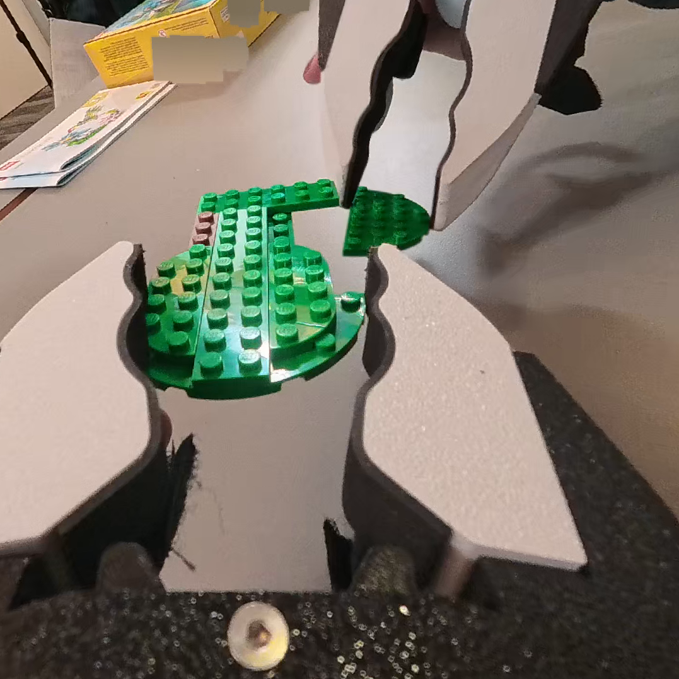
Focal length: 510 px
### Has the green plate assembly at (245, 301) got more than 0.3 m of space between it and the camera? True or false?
False

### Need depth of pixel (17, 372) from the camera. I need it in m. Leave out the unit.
0.078

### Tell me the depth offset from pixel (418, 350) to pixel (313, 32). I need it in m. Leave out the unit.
0.408

